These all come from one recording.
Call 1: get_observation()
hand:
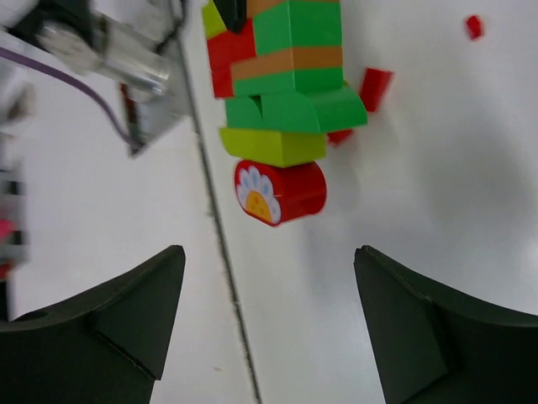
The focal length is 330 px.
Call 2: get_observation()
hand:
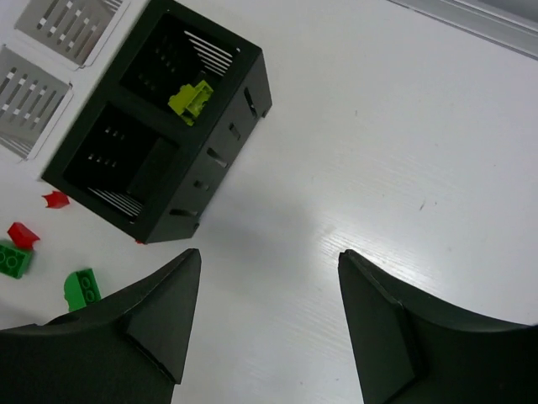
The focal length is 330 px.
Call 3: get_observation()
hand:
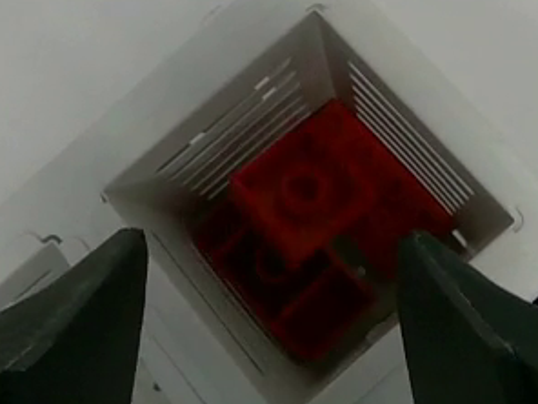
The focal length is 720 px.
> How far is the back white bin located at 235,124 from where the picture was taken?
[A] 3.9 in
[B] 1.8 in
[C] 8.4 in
[C]
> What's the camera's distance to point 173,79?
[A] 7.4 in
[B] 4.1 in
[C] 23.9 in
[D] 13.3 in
[A]
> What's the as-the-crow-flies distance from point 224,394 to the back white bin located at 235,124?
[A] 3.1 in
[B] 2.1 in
[A]
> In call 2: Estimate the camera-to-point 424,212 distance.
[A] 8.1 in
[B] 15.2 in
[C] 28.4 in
[B]
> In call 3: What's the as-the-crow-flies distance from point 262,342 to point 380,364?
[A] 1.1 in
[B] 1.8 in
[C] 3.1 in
[B]
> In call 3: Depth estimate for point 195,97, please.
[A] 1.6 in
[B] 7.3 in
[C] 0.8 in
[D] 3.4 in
[B]
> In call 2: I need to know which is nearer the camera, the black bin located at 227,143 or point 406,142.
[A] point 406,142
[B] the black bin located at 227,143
[B]
